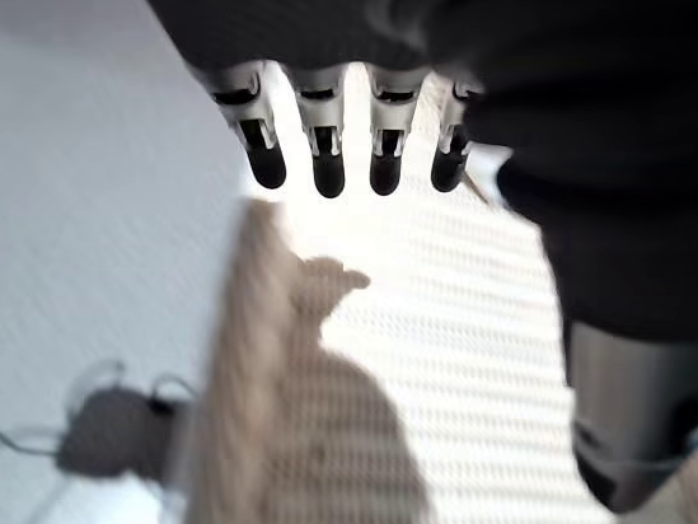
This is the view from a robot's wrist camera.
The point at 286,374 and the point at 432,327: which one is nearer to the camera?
point at 286,374

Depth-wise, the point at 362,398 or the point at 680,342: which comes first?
point at 680,342

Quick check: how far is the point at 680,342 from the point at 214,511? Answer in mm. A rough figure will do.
157

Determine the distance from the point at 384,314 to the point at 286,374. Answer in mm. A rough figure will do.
67

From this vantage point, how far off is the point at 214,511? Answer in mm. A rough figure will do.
145

